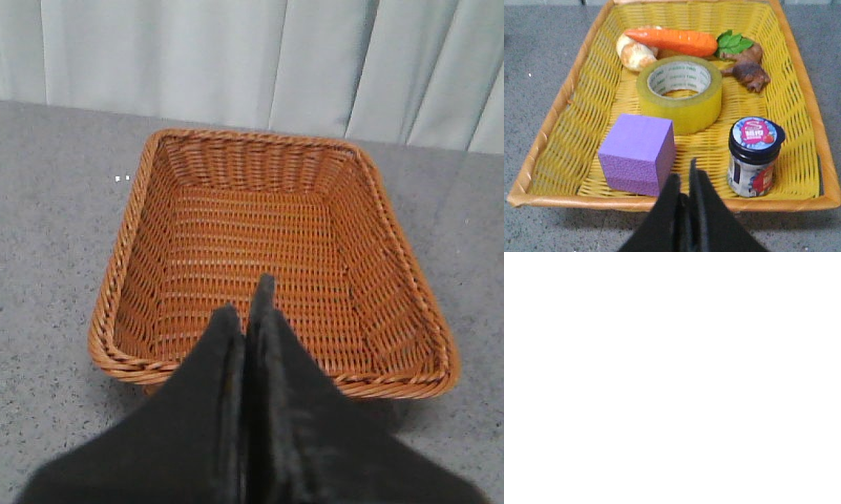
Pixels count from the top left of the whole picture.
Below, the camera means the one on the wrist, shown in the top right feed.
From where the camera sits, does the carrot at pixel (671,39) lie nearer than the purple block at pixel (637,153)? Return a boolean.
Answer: False
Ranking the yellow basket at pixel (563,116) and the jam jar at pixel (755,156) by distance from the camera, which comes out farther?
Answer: From the camera's viewpoint, the farther of the yellow basket at pixel (563,116) and the jam jar at pixel (755,156) is the yellow basket.
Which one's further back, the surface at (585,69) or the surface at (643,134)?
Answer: Between the surface at (585,69) and the surface at (643,134), the one lying at greater depth is the surface at (585,69).
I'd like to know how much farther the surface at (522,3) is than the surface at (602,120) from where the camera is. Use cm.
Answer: From the camera, the surface at (522,3) is more distant than the surface at (602,120) by 30.1 centimeters.
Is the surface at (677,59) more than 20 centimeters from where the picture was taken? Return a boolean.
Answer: True
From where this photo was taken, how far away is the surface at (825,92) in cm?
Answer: Measured from the camera, the surface at (825,92) is 46.7 centimeters away.
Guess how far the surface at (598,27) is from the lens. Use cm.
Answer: Judging by eye, the surface at (598,27) is 49.7 centimeters from the camera.
